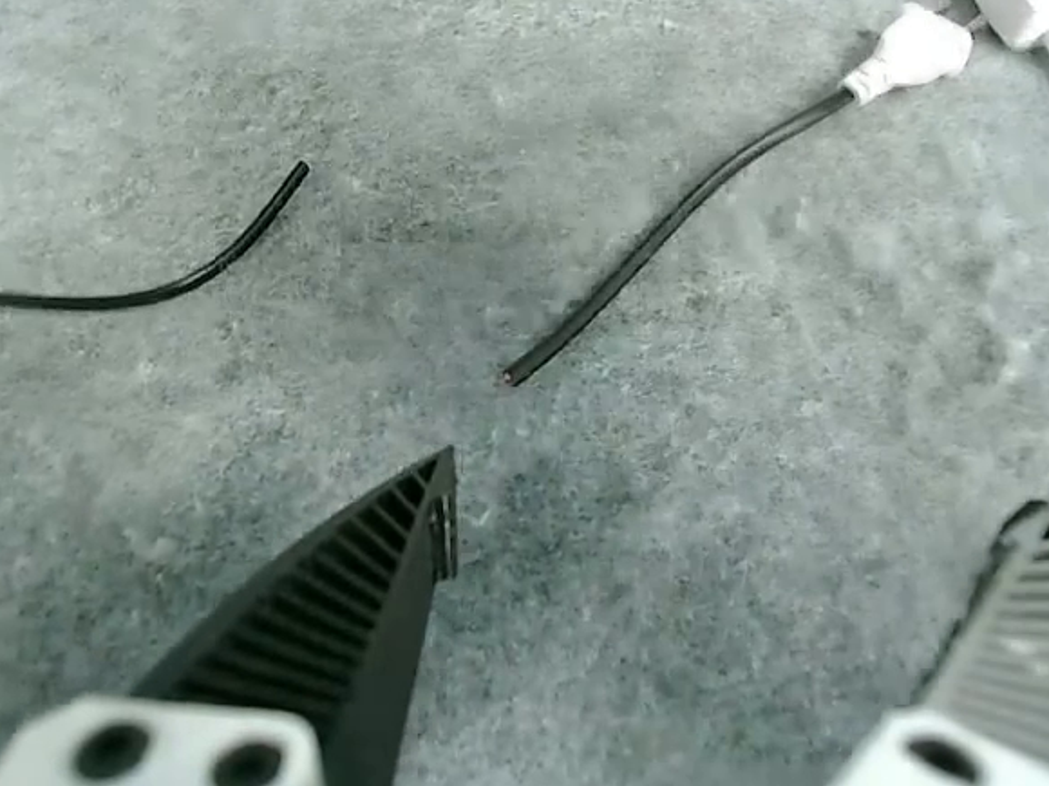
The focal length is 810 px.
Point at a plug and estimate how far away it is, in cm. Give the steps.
Location: (925, 49)
Edge pixels: (880, 38), (932, 81)
Size in pixels = √((932 − 880)² + (81 − 38)²) = 67 px
Real size ≈ 1.9 cm
Distance = focal length × real size / size in pixels = 810 × 1.9 / 67 = 23.0 cm
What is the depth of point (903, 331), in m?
0.204
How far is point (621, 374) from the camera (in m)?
0.207
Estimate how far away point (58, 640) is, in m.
0.191
